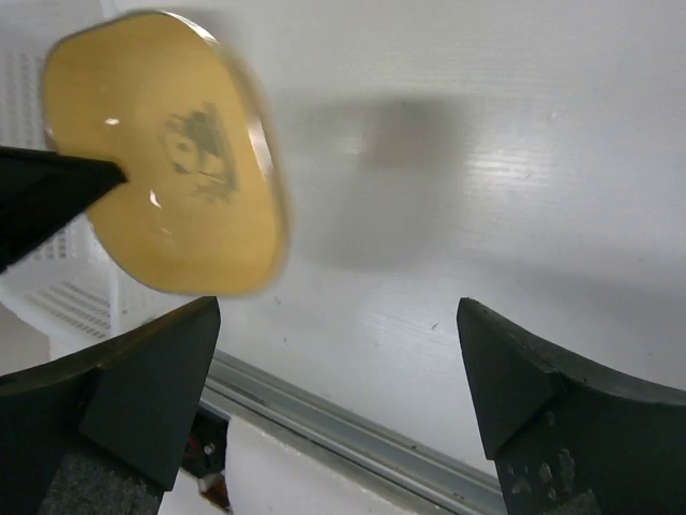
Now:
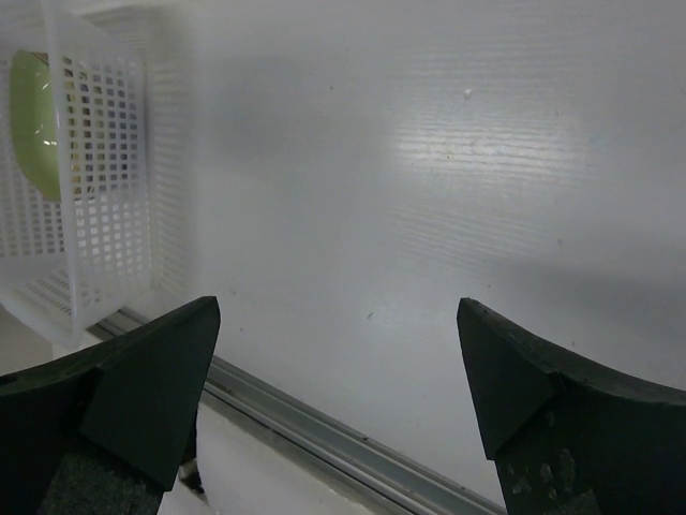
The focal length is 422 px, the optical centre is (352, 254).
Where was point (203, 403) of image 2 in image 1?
[234, 415]
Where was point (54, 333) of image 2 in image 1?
[81, 341]
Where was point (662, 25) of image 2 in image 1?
out of view
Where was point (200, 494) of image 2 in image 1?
[225, 507]
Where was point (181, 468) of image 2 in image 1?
[200, 479]
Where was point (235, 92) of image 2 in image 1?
[292, 102]
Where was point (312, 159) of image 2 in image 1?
[377, 172]
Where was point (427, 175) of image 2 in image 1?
[502, 194]
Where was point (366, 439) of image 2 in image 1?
[415, 447]
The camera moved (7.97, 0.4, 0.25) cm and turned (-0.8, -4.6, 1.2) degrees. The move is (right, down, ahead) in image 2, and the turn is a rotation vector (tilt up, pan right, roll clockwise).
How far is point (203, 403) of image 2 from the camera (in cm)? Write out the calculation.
Match in image 1: (234, 415)
Lens distortion: small
With the camera's turn undone = (234, 415) rotated by (0.8, 4.6, -1.2) degrees = (274, 407)
Shift in x = 274 − 203 = 71 px
Pixels from centre = 274 − 352 = -78 px
Depth = (focal length × move right − pixels from centre × move ahead) ÷ shift = (422 × 7.97 − (-78) × 0.25) ÷ 71 = (3363.34 − (-19.5)) ÷ 71 = 3382.84 ÷ 71 = 47.6 cm
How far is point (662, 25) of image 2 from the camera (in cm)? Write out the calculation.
Match in image 1: out of view, so can't triangulate
Depth by eye ≈ 20.6 cm
